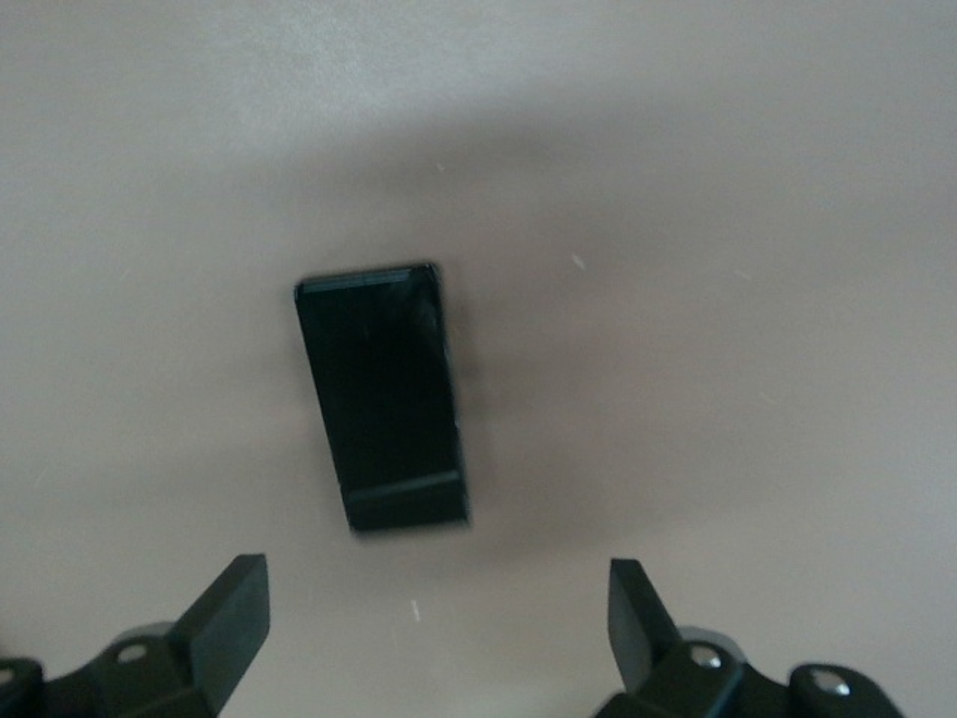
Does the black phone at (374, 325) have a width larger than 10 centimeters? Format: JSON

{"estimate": false}

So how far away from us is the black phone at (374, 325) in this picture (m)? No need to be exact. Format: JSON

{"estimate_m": 0.29}

